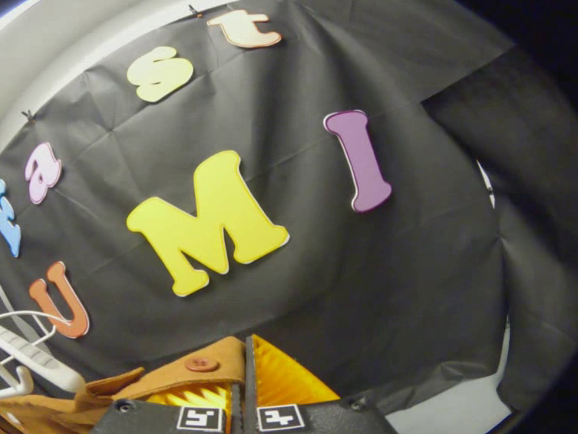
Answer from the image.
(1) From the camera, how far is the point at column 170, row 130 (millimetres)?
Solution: about 559 millimetres
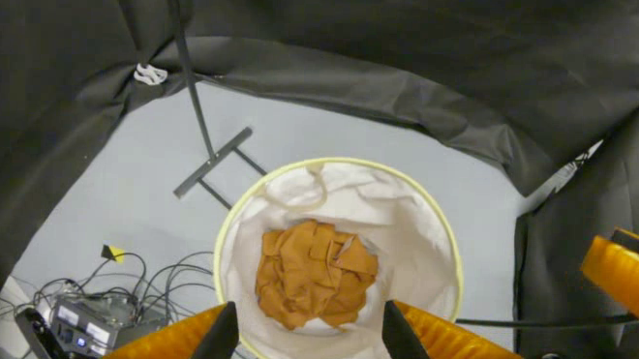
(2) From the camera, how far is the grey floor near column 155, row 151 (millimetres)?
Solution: about 925 millimetres
